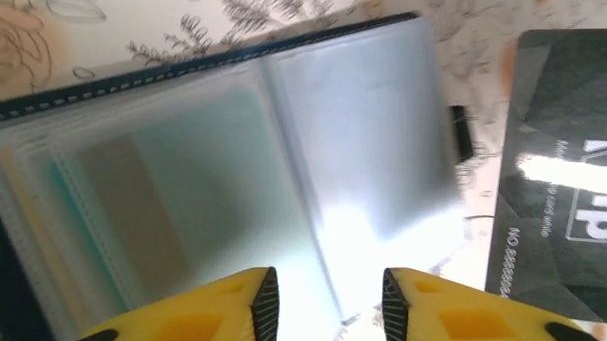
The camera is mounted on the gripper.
how far the grey VIP credit card at (565, 244) from gripper fingers
In cm, please. Round it.
7
